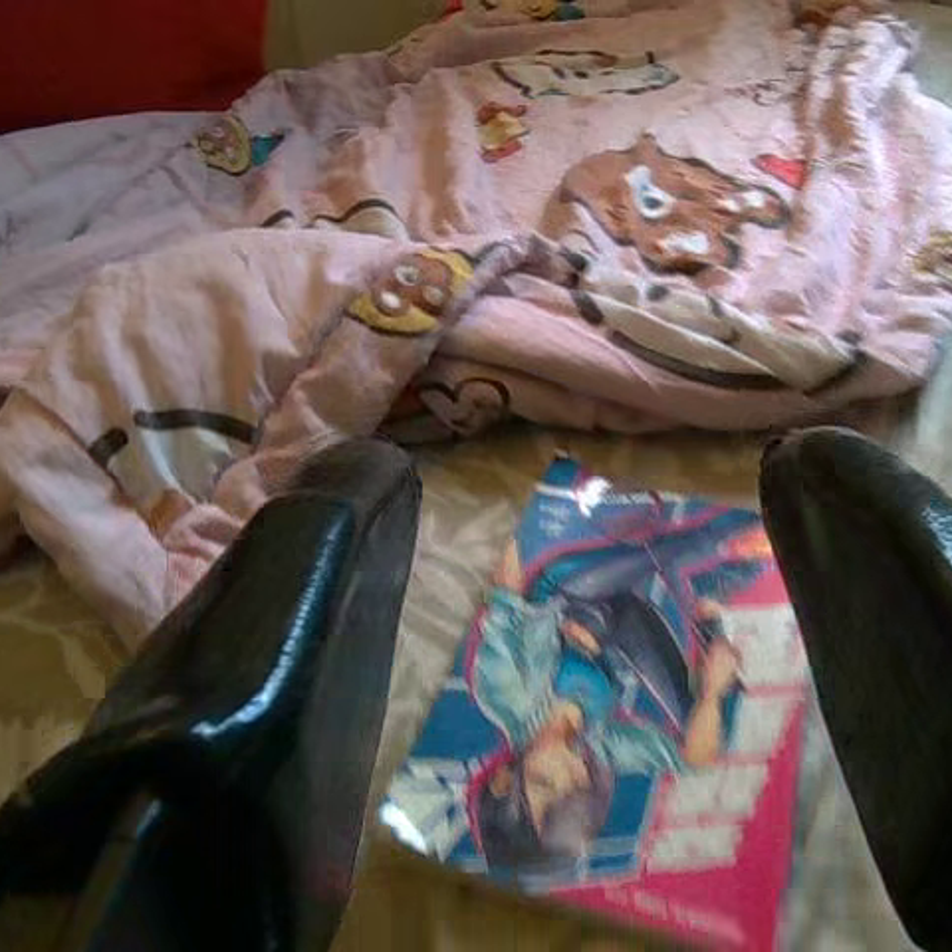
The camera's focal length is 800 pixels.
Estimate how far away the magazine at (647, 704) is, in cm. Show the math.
True size ≈ 13.2 cm
Edges: (460, 647), (798, 750)
Apparent size = √((798 - 460)² + (750 - 647)²) = 353 px
Distance = focal length × true size / apparent size = 800 × 13.2 / 353 = 29.9 cm
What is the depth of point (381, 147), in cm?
65.1
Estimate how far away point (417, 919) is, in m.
0.259
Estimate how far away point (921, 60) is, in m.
0.930
